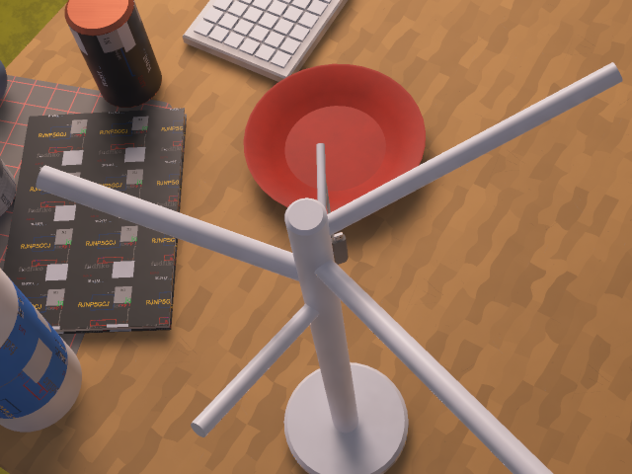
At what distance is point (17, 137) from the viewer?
3.144 feet

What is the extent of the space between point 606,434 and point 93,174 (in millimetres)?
530

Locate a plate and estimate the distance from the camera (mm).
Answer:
(341, 118), 931 mm

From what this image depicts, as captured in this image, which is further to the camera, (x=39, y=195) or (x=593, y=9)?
(x=593, y=9)

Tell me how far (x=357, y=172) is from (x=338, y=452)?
0.903ft

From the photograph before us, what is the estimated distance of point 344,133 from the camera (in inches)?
36.30

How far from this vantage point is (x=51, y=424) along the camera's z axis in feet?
2.659

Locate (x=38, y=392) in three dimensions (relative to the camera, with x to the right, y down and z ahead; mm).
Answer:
(-225, 126, 757)

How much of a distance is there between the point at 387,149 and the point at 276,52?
0.525 feet

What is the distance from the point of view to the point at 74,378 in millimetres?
809

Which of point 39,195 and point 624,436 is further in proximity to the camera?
point 39,195

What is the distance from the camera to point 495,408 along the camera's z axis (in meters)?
0.785

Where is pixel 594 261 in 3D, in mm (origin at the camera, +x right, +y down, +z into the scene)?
(251, 22, 840)

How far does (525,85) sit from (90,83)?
45.0cm

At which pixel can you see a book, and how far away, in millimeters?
(87, 245), 879 millimeters

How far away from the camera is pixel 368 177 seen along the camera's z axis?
896mm

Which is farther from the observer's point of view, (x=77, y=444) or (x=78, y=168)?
(x=78, y=168)

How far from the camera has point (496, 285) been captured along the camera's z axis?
32.95 inches

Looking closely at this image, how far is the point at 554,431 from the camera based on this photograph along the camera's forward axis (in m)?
0.772
